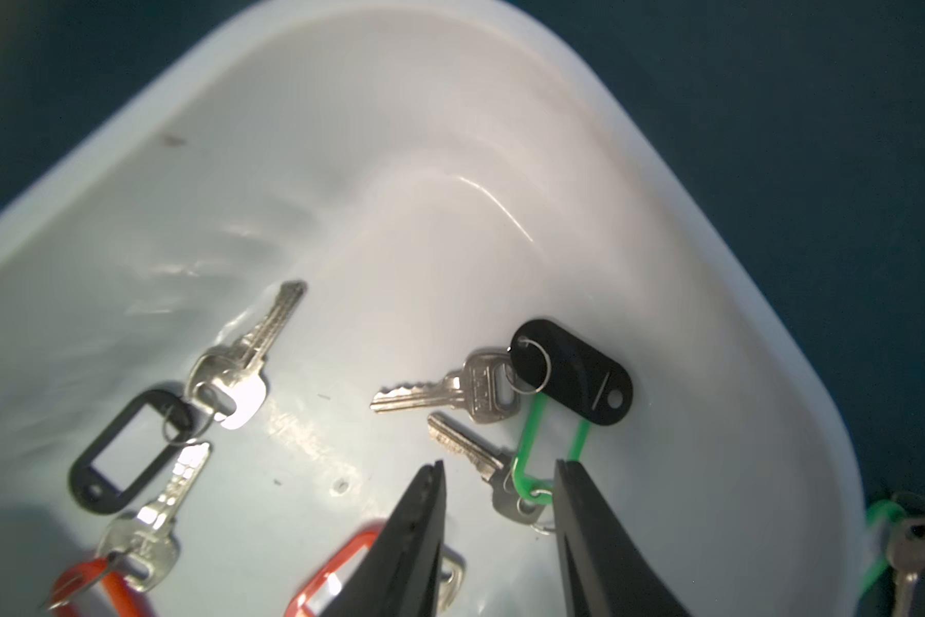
Question: how far the black-tagged key at x=591, y=386 from gripper fingers
Use inches. Format: JSON
Answer: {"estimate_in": 1.8}

